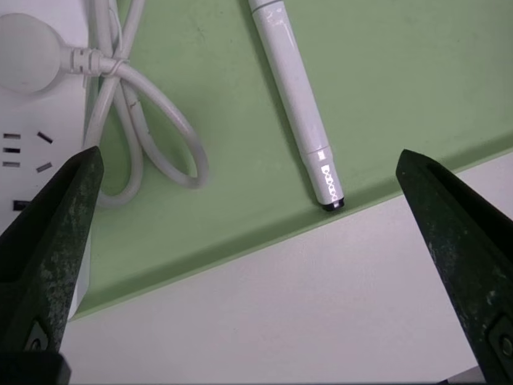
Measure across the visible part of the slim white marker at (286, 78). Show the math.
Physical size ≈ 1.7 cm
Edge pixels: (275, 82), (306, 72)
Size in the image = sqrt((306 - 275)^2 + (82 - 72)^2) = 33 px
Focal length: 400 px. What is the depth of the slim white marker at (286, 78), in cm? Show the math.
Distance = focal length * physical size / size in the image = 400 * 1.7 / 33 = 20.6 cm
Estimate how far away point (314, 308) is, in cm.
24.6
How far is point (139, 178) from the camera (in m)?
0.214
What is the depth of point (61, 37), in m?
0.170
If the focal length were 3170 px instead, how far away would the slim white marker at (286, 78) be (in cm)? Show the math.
Distance = focal length * physical size / size in the image = 3170 * 1.7 / 33 = 163.3 cm
